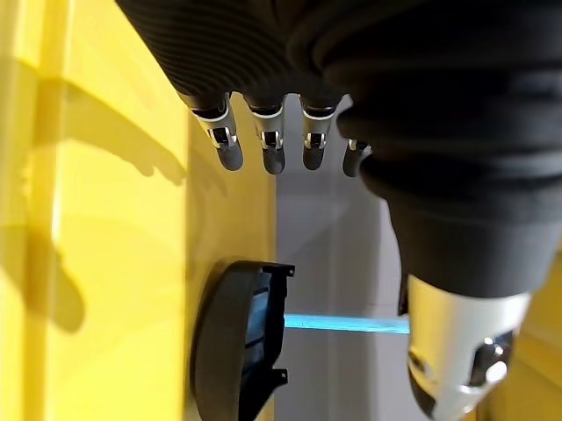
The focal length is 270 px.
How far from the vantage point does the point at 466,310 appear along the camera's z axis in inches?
2.40

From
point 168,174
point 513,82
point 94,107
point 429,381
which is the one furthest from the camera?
point 168,174

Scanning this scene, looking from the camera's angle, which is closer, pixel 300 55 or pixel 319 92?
pixel 300 55

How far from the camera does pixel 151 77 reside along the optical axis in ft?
0.543

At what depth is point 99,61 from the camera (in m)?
0.127

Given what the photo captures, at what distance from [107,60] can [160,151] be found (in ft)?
0.179

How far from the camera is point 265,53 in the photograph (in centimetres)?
7.6

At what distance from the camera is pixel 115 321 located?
0.141 metres

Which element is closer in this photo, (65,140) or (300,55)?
(300,55)

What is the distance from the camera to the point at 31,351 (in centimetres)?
10.0

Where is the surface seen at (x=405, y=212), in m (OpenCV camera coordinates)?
(0.026, -0.003, 0.060)

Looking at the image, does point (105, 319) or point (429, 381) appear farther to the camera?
point (105, 319)

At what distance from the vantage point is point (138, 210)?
0.157 metres

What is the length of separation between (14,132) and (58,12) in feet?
0.176

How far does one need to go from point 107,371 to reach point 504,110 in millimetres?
177

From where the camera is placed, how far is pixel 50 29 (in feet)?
0.342

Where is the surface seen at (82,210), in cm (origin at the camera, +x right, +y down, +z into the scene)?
(-8.9, -0.7, 12.0)

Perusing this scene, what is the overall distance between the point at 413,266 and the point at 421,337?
20 millimetres

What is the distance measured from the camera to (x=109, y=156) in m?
0.135

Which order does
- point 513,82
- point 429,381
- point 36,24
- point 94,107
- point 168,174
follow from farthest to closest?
point 168,174, point 94,107, point 36,24, point 429,381, point 513,82

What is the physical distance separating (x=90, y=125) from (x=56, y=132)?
0.060 feet

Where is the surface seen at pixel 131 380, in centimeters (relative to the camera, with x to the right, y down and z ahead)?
(-8.6, 8.5, 15.3)

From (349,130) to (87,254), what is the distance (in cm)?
12.5
